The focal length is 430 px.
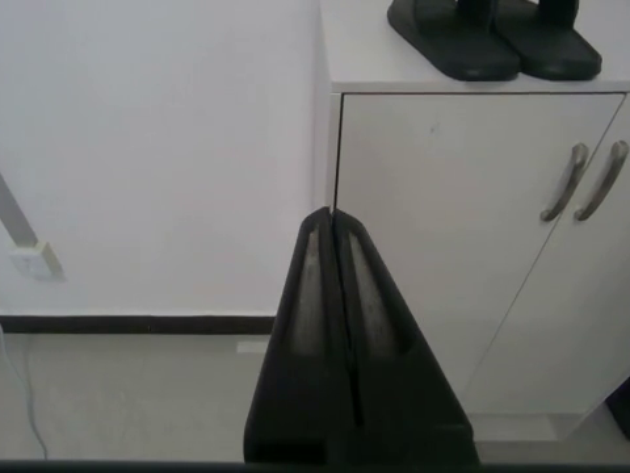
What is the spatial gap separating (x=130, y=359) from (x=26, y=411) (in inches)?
7.99

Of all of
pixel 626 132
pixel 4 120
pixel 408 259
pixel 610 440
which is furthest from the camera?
pixel 610 440

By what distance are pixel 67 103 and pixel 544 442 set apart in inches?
38.67

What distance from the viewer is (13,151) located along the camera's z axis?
59.8cm

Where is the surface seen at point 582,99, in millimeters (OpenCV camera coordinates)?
(200, -103, 327)

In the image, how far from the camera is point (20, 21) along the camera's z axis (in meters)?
0.488

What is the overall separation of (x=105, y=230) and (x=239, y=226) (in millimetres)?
227

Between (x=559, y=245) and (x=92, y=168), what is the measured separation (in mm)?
618

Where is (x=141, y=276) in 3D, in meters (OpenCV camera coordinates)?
(-0.327, 0.075, 0.780)

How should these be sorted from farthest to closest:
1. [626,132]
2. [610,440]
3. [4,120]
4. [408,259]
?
[610,440]
[4,120]
[408,259]
[626,132]

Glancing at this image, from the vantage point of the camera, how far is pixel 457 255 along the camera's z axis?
0.434 m

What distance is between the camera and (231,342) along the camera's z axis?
2.902 feet

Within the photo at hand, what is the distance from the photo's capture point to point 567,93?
1.060 ft

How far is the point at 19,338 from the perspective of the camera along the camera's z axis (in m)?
0.863

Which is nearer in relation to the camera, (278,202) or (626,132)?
(626,132)

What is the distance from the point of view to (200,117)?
58.0cm

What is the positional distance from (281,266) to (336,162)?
1.459 ft

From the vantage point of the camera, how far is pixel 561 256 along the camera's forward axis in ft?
1.460

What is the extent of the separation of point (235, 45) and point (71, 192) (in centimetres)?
35.2

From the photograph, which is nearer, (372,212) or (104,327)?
(372,212)

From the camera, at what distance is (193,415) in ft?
2.575

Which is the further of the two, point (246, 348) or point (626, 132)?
point (246, 348)

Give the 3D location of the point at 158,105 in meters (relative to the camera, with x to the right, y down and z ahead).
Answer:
(-0.213, -0.176, 0.566)
